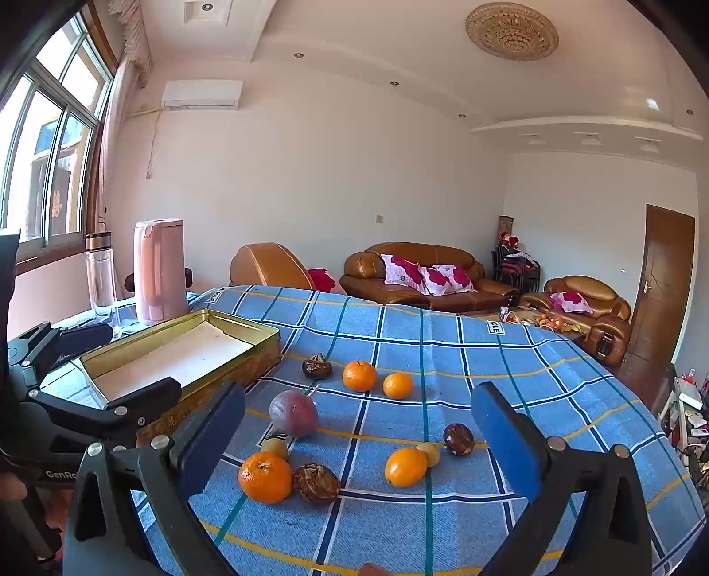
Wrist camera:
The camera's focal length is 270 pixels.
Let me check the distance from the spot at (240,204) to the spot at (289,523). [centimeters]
about 264.0 cm
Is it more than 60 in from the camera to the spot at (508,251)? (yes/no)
yes
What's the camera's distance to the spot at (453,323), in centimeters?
about 50.5 cm
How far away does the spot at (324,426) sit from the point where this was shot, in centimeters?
about 28.4 cm
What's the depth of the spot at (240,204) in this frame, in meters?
about 2.299 m
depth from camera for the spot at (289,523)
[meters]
about 0.157 m
